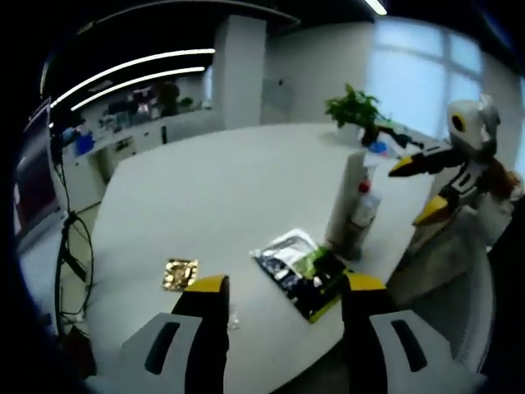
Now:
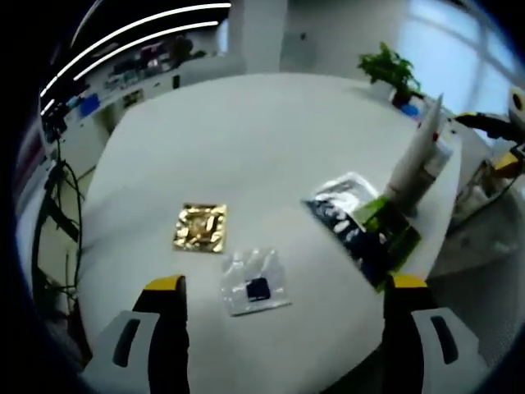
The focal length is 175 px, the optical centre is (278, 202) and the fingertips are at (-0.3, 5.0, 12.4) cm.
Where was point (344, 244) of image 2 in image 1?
[282, 288]
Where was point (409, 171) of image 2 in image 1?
[337, 225]
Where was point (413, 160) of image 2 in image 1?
[338, 216]
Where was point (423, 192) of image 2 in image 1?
[358, 239]
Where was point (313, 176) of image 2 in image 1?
[269, 232]
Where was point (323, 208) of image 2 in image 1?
[267, 262]
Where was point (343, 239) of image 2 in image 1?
[281, 285]
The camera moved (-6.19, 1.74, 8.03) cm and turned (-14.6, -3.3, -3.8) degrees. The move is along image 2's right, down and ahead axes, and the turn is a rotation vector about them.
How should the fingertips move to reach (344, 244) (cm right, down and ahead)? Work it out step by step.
Same point in image 1: (282, 288)
Lens distortion: too large to triangulate
Depth ≈ 18.6 cm
Right of the camera ≈ 7.5 cm
Down from the camera ≈ 4.8 cm
Offset = (right, down, depth) − fingertips = (7.5, 4.8, 18.6) − (-0.3, 5.0, 12.4) = (7.8, -0.2, 6.2) cm
Is that point where the fingertips would close? no
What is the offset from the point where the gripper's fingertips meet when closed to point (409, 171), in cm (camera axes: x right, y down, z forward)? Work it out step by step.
Same point in image 1: (337, 225)
Lens distortion: too large to triangulate
Depth ≈ 17.7 cm
Right of the camera ≈ 17.0 cm
Down from the camera ≈ -3.9 cm
Offset = (right, down, depth) − fingertips = (17.0, -3.9, 17.7) − (-0.3, 5.0, 12.4) = (17.3, -8.9, 5.3) cm
Is that point where the fingertips would close? no
